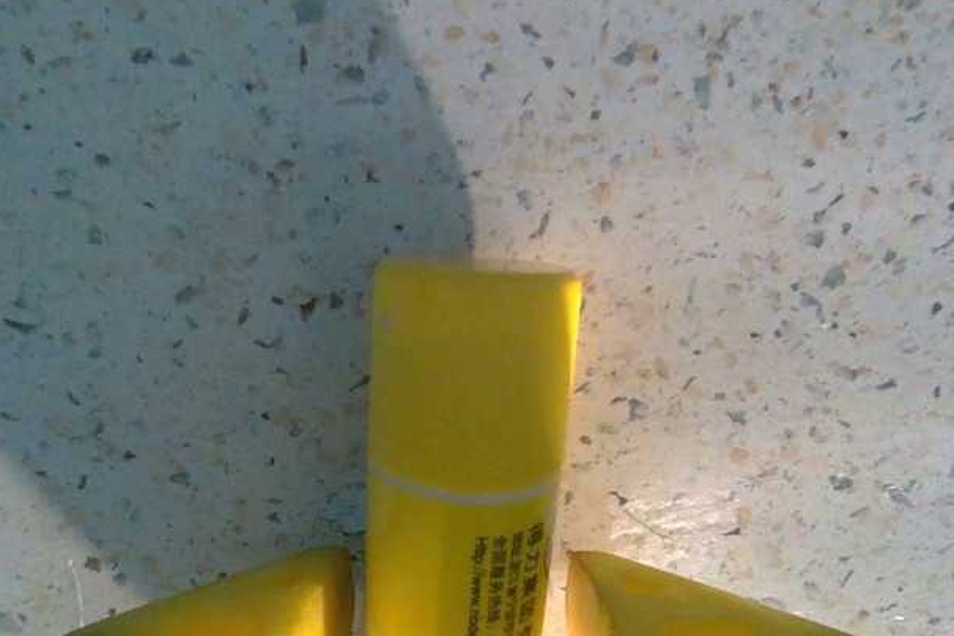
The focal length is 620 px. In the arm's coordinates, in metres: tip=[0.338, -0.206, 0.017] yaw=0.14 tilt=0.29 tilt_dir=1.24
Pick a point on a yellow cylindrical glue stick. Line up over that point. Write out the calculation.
Yellow cylindrical glue stick: pixel (473, 336)
Spot straight below the gripper: (458, 583)
Error right in the image ≈ -0.001 m
Error up in the image ≈ 0.042 m
Image right, in the arm's axes = (cos(yaw), sin(yaw)) = (cos(0.14), sin(0.14)) = (0.990, 0.140)
Image up, in the arm's axes = (-sin(yaw), cos(yaw)) = (-0.140, 0.990)
Move = error right · image right + error up · image up = -0.001 · (0.990, 0.140) + 0.042 · (-0.140, 0.990) = (-0.007, 0.041) m
Goal = tip + move = (0.338, -0.206) + (-0.007, 0.041) = (0.331, -0.165) m
Length of the move = √((-0.007)² + 0.041²) = 0.042 m
Already lined up (within 0.02 m)? 0.042 ≥ 0.02, so no
